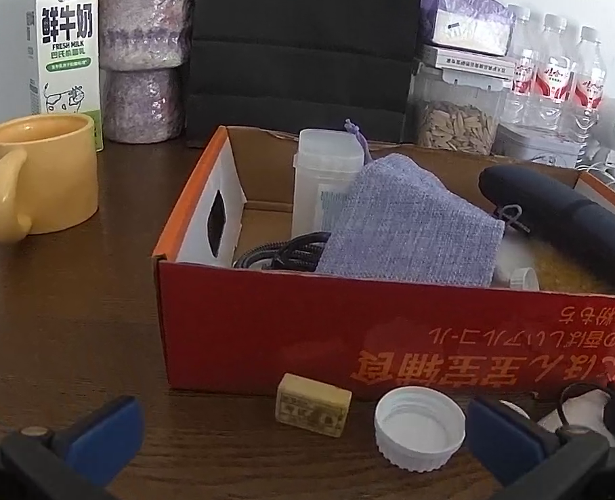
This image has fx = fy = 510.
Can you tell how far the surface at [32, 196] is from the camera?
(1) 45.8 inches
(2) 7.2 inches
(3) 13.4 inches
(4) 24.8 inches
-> 3
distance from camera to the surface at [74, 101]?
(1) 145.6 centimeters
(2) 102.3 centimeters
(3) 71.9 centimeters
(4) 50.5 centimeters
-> 4
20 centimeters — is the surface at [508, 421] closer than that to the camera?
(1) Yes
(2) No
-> 1
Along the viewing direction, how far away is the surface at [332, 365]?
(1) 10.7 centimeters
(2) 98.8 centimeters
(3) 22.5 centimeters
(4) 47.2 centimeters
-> 3
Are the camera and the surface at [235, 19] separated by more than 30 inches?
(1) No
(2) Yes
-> 1
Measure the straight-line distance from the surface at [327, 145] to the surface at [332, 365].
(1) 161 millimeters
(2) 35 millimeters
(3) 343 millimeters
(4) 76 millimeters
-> 1
